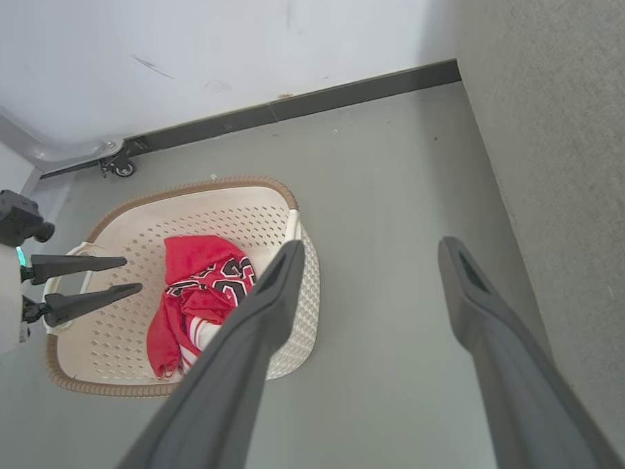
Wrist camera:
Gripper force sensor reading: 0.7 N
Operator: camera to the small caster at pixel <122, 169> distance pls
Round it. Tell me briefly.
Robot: Approximately 73 cm.
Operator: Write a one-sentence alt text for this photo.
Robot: A view past gripper fingers of a laundry-style basket on the floor near a wall.
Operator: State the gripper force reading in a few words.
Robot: 0.7 N
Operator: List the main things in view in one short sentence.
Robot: A basket with red fabric inside, gripper fingers, a caster, a grey floor, a white wall and a grey textured surface are in view.
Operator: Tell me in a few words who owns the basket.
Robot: Can't tell from the photo.
